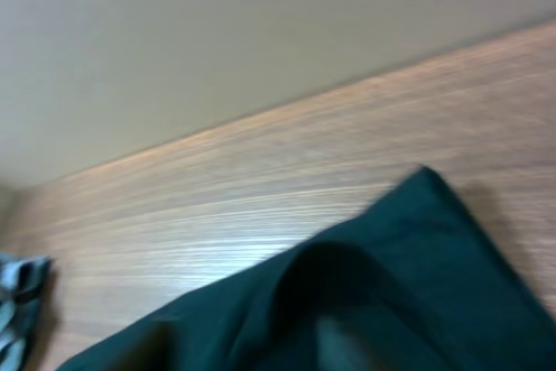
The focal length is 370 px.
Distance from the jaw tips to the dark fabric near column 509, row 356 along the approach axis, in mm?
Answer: 44
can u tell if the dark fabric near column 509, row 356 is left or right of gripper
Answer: right
